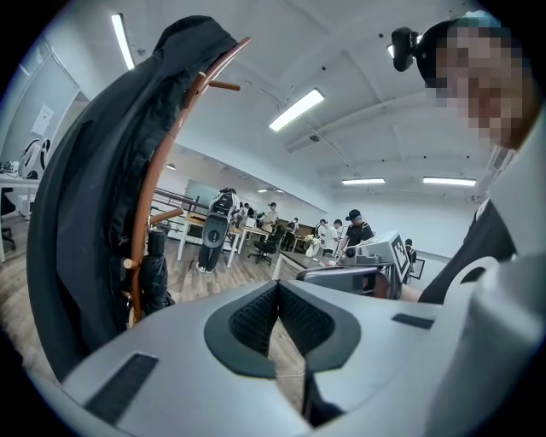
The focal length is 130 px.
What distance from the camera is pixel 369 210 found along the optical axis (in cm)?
379.7

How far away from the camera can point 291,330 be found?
0.256ft

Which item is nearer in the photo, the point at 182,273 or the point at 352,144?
the point at 182,273

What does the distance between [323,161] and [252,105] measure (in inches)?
103.60

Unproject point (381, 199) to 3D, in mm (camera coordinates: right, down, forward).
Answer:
(3568, -606, 3550)

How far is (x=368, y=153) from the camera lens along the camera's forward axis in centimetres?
266.8

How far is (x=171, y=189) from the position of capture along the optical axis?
3187mm

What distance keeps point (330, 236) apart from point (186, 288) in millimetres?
3697

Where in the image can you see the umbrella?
(155,274)

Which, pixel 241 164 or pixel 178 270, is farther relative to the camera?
pixel 241 164

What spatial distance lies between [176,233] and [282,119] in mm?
3222

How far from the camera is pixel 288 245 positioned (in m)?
4.188

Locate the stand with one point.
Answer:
(147, 205)

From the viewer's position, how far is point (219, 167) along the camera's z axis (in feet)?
12.169

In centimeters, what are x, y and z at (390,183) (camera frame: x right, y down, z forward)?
(365.8, -106.3, 320.1)

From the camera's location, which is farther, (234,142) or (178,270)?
(234,142)

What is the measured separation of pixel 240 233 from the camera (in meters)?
2.457

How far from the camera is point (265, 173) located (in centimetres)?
354.9

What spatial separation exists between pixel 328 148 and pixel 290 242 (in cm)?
308.7
